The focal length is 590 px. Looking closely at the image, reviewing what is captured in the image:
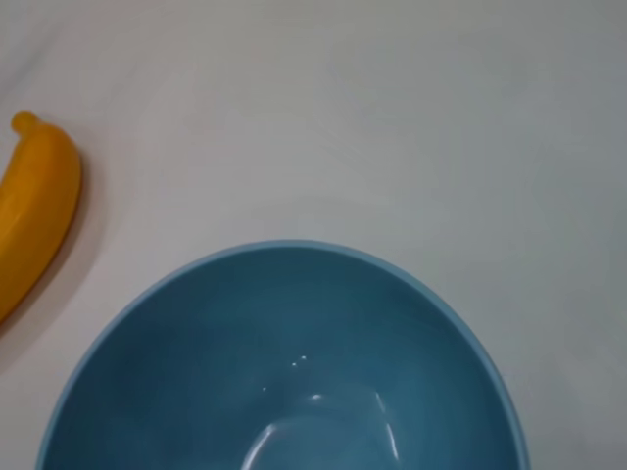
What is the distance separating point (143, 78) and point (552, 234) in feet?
0.83

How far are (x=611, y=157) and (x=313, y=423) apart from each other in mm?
176

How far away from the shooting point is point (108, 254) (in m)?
0.31

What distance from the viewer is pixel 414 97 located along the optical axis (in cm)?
31.0

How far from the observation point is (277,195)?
0.30 meters

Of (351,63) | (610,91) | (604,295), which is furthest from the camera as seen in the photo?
(351,63)

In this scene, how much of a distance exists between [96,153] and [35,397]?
140 mm

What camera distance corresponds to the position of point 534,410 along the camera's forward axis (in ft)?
0.76

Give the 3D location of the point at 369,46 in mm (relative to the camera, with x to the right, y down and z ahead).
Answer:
(28, -106, 333)

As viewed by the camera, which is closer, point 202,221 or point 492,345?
point 492,345

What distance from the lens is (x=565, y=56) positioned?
299 millimetres

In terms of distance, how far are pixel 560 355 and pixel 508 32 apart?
17.2 centimetres

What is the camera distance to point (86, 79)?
37.9 cm

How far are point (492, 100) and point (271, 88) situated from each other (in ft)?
0.40

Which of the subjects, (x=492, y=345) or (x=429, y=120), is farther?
(x=429, y=120)

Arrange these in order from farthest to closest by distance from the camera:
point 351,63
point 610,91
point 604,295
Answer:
point 351,63 > point 610,91 > point 604,295

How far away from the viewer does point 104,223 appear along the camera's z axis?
12.75 inches

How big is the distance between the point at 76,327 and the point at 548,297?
0.22 metres

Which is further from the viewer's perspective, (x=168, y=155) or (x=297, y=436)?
(x=168, y=155)

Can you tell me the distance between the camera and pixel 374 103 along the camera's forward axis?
1.033 feet

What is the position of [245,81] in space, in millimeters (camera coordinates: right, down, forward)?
(-43, -90, 344)

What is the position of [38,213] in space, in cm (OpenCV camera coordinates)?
(-14.8, -1.2, 31.6)

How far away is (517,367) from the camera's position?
9.43 inches
